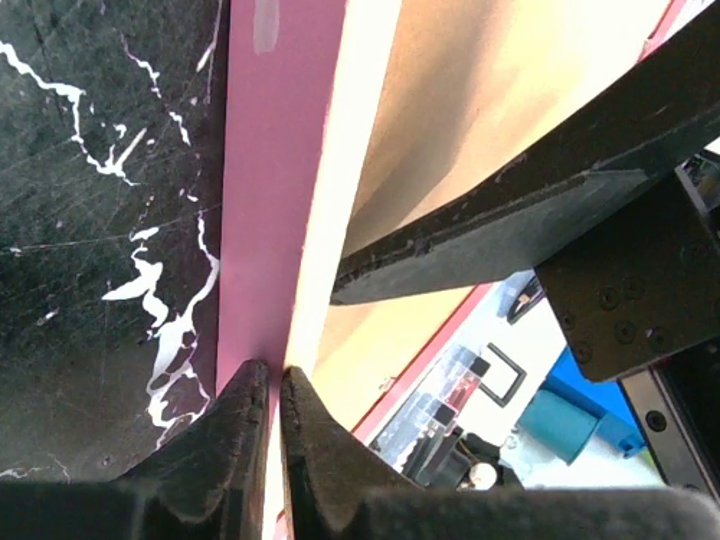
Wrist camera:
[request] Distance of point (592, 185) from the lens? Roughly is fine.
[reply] 14 cm.
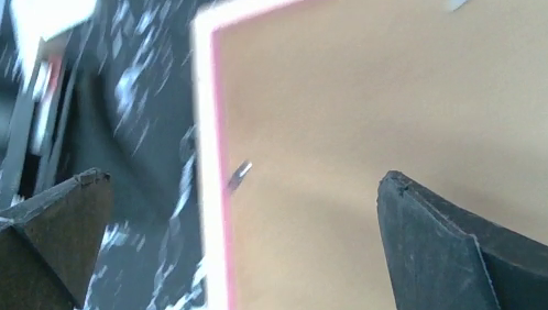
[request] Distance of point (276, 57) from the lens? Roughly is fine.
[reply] 31 cm.
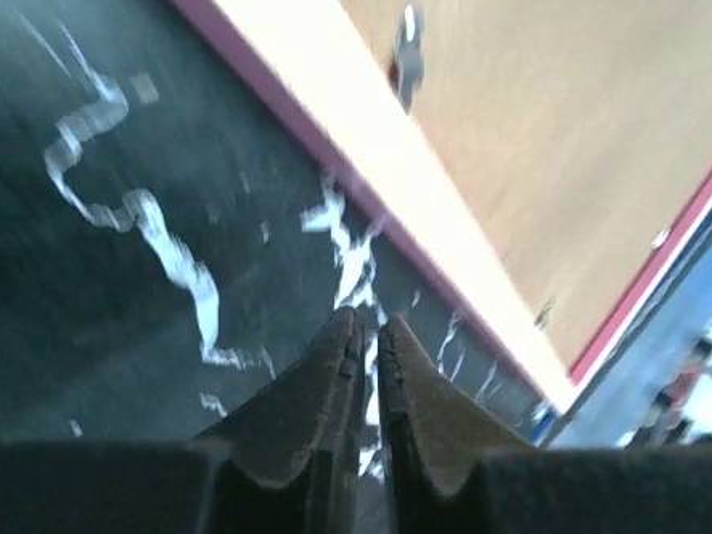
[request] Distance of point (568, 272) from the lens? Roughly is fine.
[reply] 31 cm.
